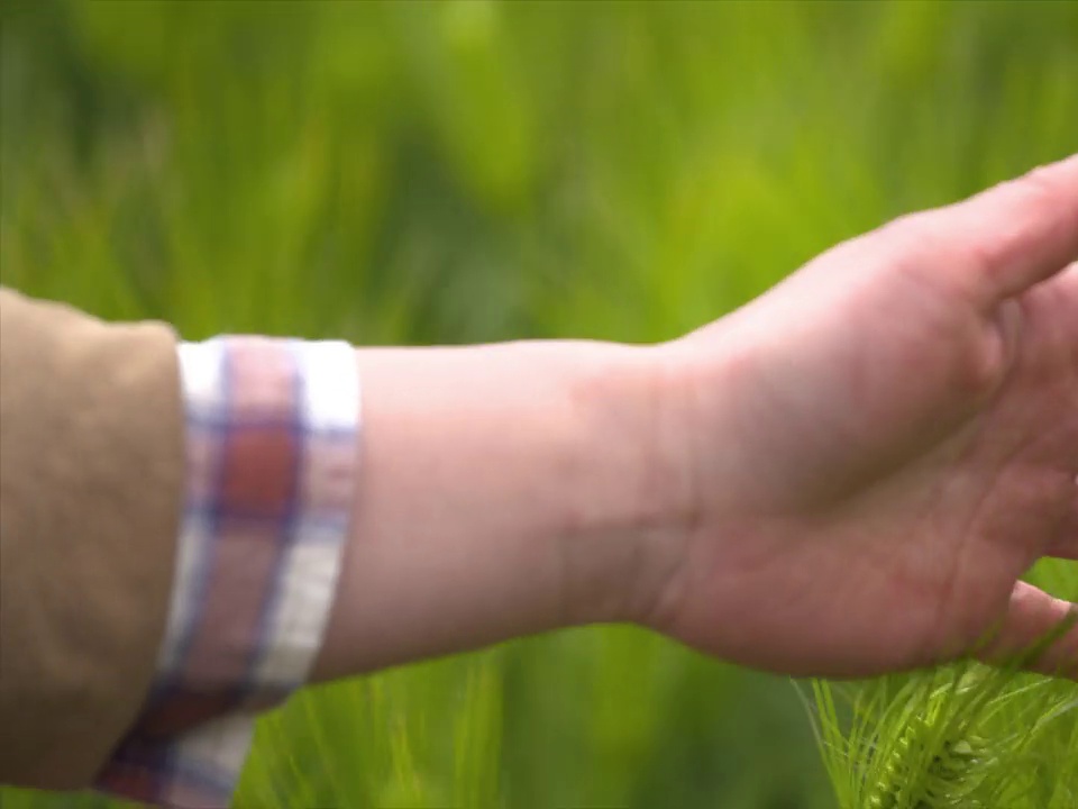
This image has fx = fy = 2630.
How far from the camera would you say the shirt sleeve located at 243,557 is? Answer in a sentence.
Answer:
The shirt sleeve located at 243,557 sits about 602 mm away.
